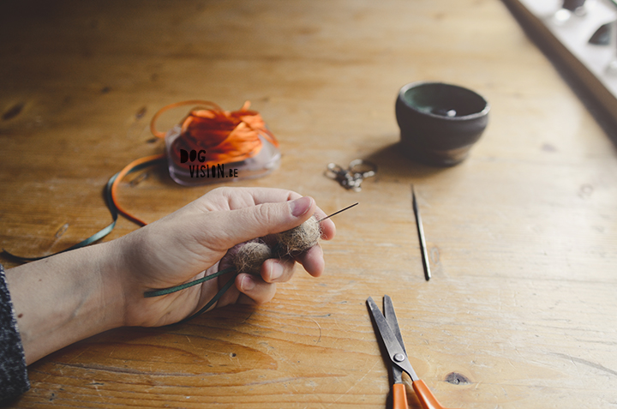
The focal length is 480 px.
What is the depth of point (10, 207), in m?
0.404
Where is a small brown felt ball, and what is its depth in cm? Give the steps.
Position in the image: (300, 237)
Opposite edges: (279, 245), (320, 227)
Size in the image = √((320 − 279)² + (245 − 227)²) = 45 px
True size ≈ 2.8 cm
Distance from the camera = focal length × true size / size in the image = 480 × 2.8 / 45 = 29.9 cm
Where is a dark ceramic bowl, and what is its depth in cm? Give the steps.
Position in the image: (440, 121)
Opposite edges: (396, 116), (485, 127)
Size in the image = √((485 − 396)² + (127 − 116)²) = 90 px
True size ≈ 8.2 cm
Distance from the camera = focal length × true size / size in the image = 480 × 8.2 / 90 = 43.7 cm
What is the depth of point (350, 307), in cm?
32.6
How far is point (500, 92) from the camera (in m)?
0.588
